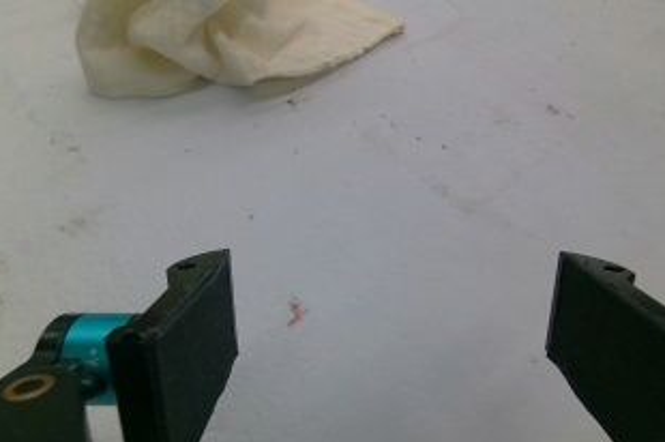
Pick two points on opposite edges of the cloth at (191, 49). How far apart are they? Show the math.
Physical size ≈ 16.8 cm
Edge pixels: (78, 49), (370, 49)
Apparent size = 370 − 78 = 292 px
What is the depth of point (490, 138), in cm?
24.4
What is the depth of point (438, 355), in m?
0.166
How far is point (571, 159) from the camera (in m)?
0.234
